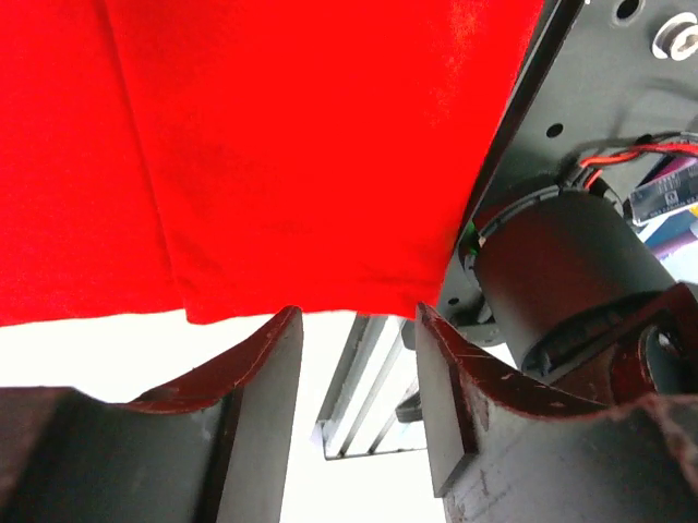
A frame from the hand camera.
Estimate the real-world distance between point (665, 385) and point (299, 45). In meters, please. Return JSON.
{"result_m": 0.129}

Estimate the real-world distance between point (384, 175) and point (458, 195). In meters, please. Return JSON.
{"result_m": 0.034}

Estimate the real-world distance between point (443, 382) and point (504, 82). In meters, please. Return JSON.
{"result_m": 0.101}

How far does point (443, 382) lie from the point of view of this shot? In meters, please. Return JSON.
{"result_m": 0.097}

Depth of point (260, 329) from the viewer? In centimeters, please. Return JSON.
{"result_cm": 11.9}

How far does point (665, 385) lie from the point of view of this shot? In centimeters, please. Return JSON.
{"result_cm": 9.5}

